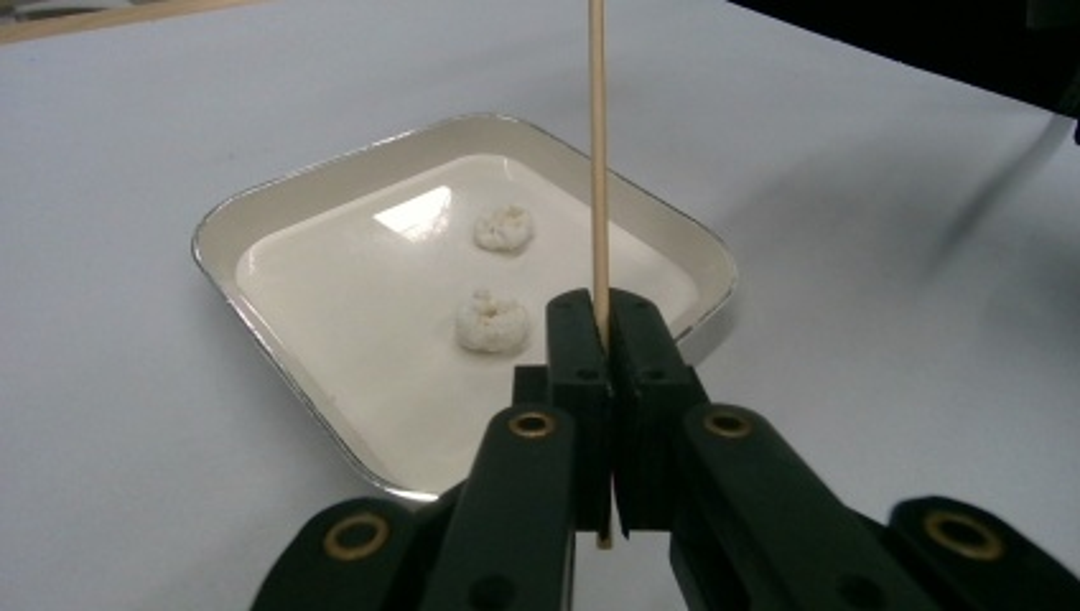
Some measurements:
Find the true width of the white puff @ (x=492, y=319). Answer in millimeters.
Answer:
23 millimetres
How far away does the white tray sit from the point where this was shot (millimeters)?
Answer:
208 millimetres
